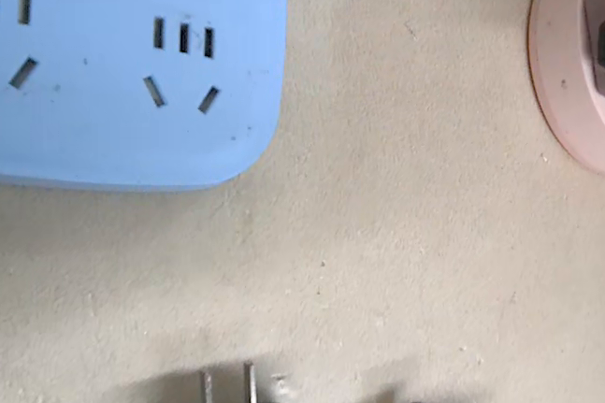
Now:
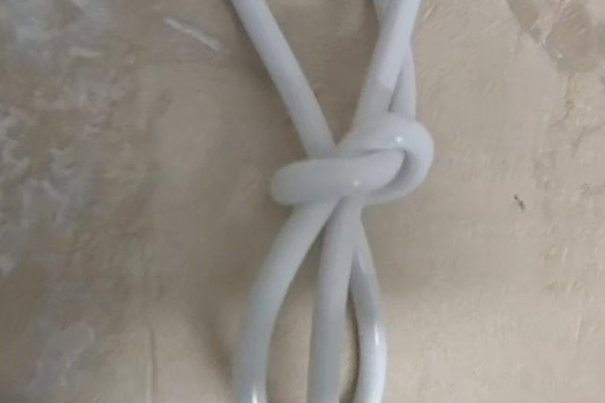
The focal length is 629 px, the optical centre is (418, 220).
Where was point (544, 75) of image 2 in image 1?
out of view
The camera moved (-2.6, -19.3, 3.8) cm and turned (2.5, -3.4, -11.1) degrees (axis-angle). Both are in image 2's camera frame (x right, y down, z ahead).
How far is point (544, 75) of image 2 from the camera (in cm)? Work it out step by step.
Match in image 1: out of view, so can't triangulate
Depth ≈ 14.9 cm
